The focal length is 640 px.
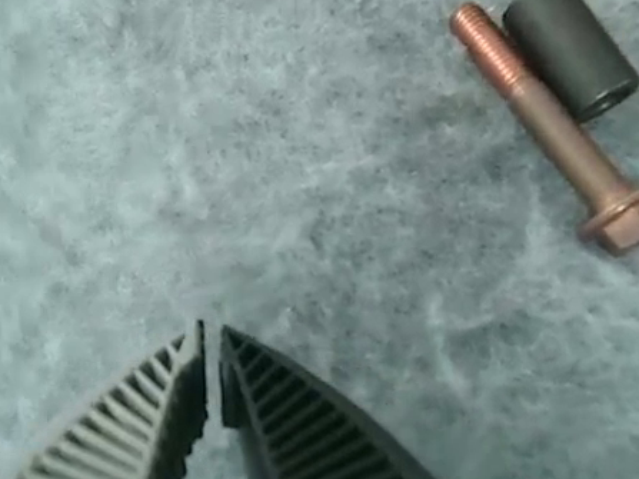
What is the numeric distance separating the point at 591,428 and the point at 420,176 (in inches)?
2.78

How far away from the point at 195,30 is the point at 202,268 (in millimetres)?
69

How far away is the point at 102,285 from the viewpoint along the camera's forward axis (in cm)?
16.0

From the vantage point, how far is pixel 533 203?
6.51 inches

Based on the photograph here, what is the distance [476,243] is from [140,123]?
0.093 metres

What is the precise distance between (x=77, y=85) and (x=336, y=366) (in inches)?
4.12

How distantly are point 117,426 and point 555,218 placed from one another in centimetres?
11.8

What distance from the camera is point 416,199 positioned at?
16.6 centimetres

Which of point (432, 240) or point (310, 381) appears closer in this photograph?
point (310, 381)

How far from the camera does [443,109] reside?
0.173 meters

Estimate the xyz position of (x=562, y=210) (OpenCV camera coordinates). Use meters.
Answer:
(0.060, -0.007, 0.165)

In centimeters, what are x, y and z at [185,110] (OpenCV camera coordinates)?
(-3.6, -3.5, 17.3)

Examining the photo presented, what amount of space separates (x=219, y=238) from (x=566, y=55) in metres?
0.097

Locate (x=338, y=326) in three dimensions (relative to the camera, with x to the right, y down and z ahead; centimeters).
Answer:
(0.4, 2.1, 15.6)

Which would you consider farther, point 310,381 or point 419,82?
point 419,82

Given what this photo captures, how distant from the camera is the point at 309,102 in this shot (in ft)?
0.569

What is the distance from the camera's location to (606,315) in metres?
0.158

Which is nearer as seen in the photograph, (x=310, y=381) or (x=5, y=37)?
(x=310, y=381)

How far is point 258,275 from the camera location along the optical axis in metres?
0.160

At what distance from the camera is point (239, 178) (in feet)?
0.550

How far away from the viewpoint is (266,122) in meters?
0.172
